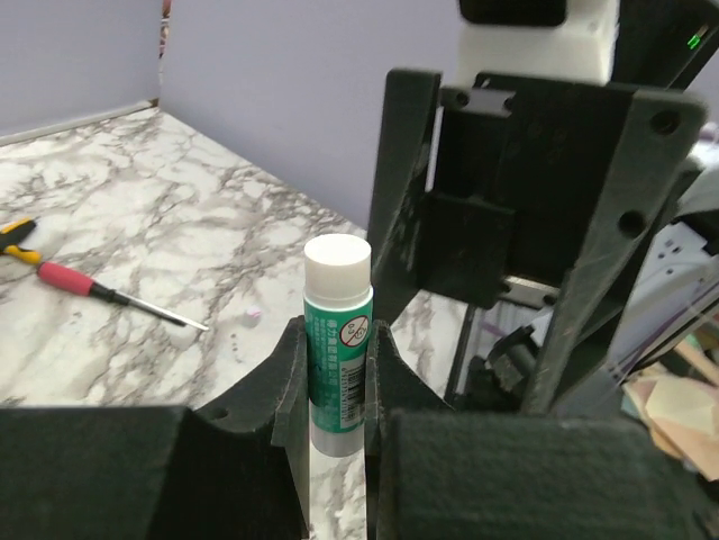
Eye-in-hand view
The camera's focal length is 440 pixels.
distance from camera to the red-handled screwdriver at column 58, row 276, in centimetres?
I'd say 47.5 centimetres.
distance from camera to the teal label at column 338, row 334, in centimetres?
I'd say 11.9 centimetres.
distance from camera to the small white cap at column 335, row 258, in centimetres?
I'd say 11.2 centimetres.
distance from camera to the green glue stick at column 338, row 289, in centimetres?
I'd say 11.2 centimetres.
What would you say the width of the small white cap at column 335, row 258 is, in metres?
0.017 metres wide.
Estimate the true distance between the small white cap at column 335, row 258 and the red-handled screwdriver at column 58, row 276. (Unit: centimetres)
My estimate is 48.7 centimetres.
